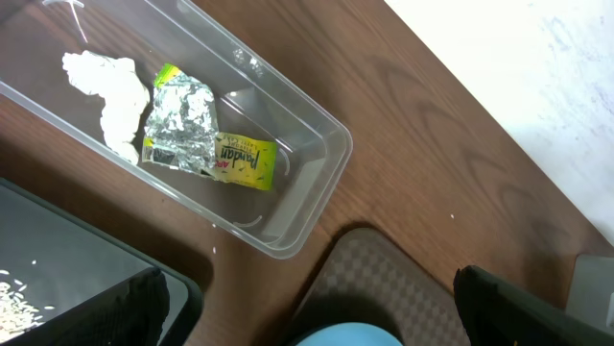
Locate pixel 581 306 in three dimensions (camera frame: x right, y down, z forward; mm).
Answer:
(465, 225, 527)

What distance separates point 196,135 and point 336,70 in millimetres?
210

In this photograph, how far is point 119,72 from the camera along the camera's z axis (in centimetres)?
27.8

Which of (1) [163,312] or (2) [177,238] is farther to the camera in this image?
(2) [177,238]

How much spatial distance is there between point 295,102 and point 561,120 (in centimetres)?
45.1

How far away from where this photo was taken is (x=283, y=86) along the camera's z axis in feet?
0.905

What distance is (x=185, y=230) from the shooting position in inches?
12.14

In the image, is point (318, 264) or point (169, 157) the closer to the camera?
point (169, 157)

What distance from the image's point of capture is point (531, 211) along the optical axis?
0.547 meters

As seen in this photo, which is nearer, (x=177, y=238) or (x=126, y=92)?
(x=126, y=92)

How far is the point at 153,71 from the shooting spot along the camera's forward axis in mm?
315

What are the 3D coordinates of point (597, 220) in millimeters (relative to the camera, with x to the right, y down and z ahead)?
(570, 92, 611)

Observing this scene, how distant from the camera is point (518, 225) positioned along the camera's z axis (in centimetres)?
52.6

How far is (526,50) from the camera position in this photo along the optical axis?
1.395ft

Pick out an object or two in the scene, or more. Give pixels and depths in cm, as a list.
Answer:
- white scrap [106, 91]: 27.5 cm
- wrapper [182, 130]: 29.8 cm
- packet [244, 160]: 33.1 cm

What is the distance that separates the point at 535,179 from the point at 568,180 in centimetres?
6.1

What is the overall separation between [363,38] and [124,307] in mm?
449

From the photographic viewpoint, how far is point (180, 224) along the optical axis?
1.007 ft
